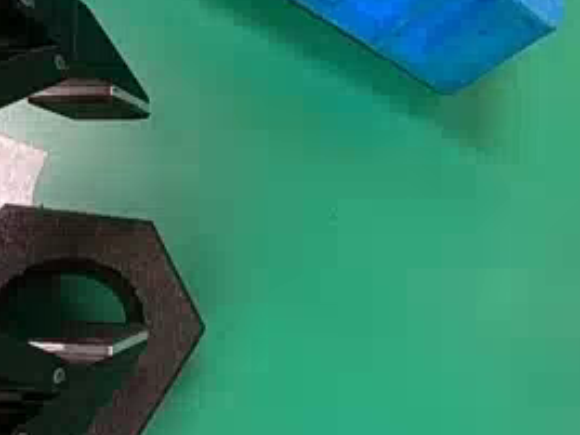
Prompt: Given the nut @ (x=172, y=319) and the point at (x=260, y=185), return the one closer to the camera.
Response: the nut @ (x=172, y=319)

